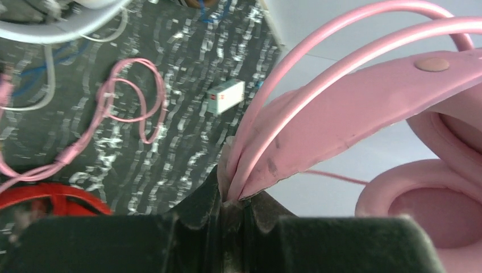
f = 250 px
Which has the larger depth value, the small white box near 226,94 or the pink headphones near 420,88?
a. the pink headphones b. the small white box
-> b. the small white box
